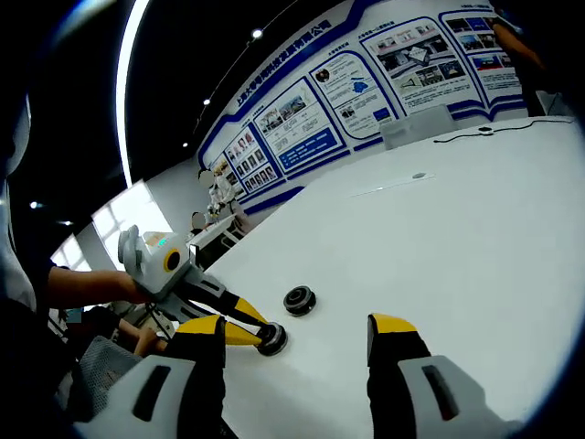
How far does pixel [325, 169] lie from the point of view of this shot? No need to be exact. Tell me briefly.
2.5 m.

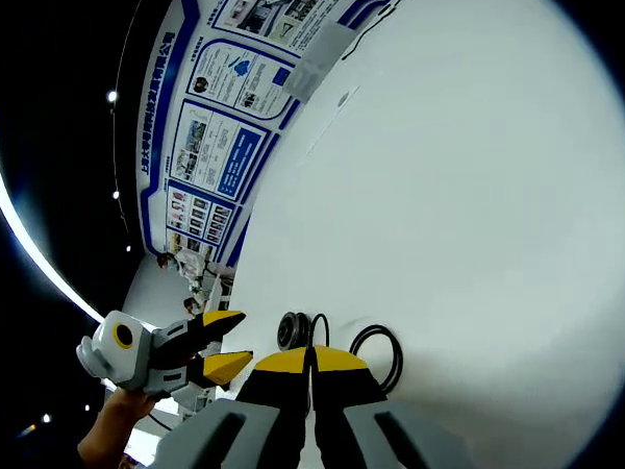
How far does pixel [448, 219] lie from the point of view of this shot? No need to be exact. Tell me briefly.
0.1 m.

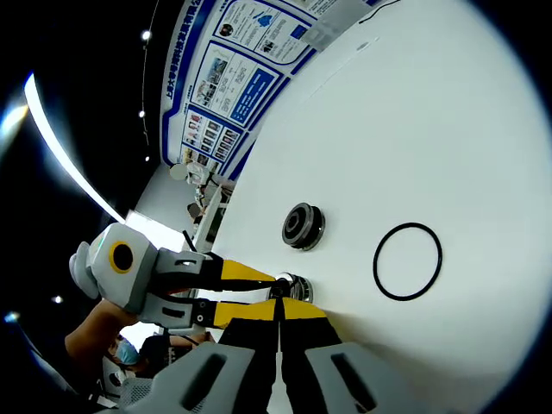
How far does pixel [290, 159] lie from the point of view of this shot? No need to be exact. Tell me briefly.
0.3 m.

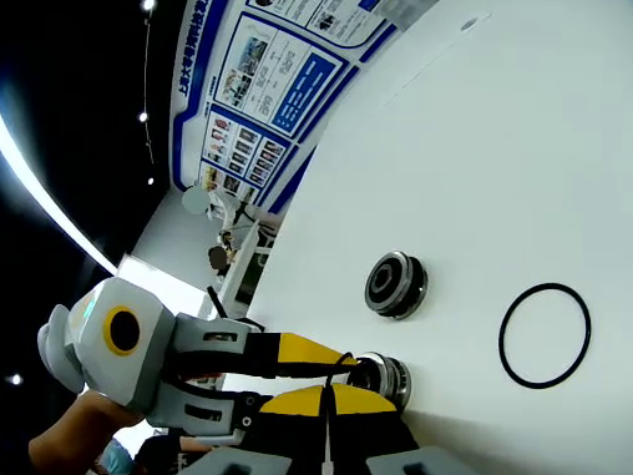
How far does pixel [299, 201] lie from the point of view of this shot? No need to be exact. Tell me briefly.
0.7 m.

